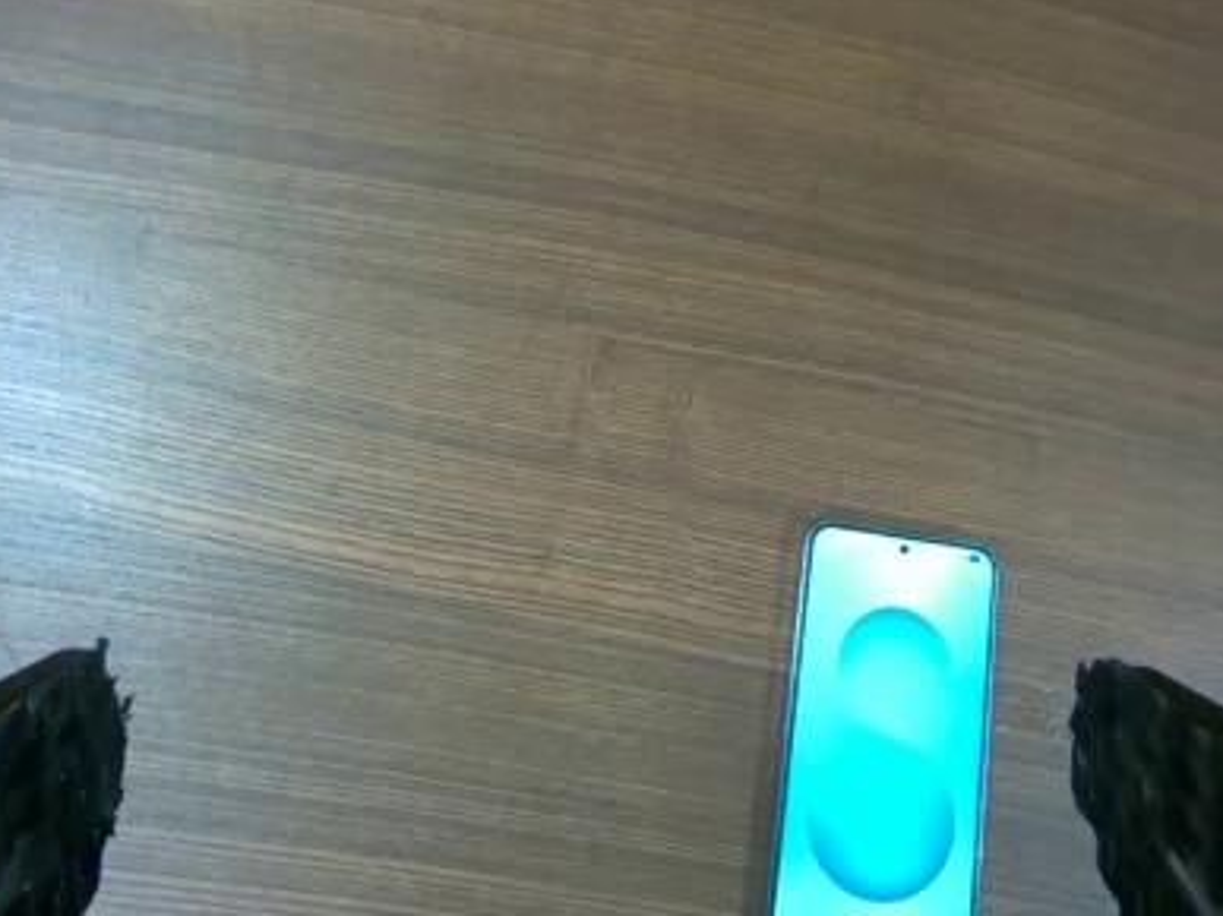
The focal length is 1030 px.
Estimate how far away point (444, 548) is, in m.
0.352
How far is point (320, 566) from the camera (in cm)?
34.6
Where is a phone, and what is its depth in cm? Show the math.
Pixel: (892, 652)
Opposite edges: (786, 717), (988, 731)
Size in pixels = sqrt((988 - 786)**2 + (731 - 717)**2) = 202 px
Actual size ~ 7.1 cm
Depth = focal length * actual size / size in pixels = 1030 * 7.1 / 202 = 36.2 cm
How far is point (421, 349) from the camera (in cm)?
36.8
